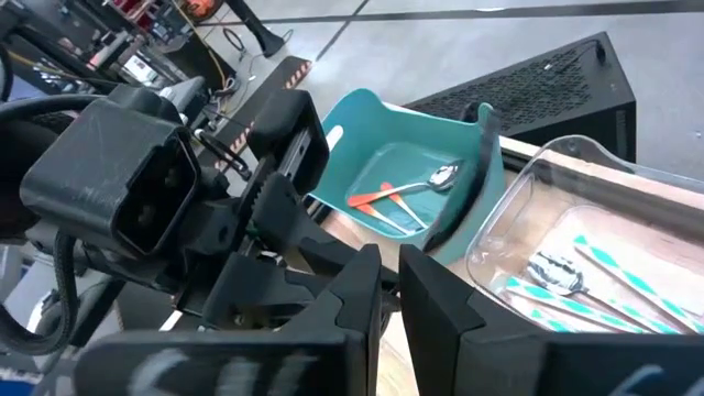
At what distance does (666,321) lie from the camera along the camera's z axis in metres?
0.296

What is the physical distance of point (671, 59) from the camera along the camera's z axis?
1.282m

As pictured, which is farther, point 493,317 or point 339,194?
point 339,194

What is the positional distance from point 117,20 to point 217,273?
13.790 feet

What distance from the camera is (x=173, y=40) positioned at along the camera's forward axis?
331.9cm

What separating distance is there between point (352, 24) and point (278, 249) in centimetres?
313.3

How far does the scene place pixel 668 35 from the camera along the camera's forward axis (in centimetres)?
134.1

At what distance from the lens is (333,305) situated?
67 millimetres

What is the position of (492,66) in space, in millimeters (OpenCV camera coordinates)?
(679, -668, 1774)

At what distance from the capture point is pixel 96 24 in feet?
10.234

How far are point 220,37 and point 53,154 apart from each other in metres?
4.638

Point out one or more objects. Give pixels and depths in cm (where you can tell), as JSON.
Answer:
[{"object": "teal bin", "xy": [418, 165], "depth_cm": 55.1}, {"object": "clear bin", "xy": [595, 242]}]

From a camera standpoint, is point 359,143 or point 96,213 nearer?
point 96,213

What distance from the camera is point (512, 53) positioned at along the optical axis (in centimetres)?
174.7

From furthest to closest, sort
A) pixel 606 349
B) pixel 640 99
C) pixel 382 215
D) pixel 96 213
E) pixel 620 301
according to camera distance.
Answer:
pixel 640 99, pixel 382 215, pixel 620 301, pixel 96 213, pixel 606 349

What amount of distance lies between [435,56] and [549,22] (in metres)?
0.602

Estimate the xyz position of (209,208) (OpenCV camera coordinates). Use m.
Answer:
(-0.068, 0.004, 0.163)

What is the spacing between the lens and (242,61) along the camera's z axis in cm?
372.3
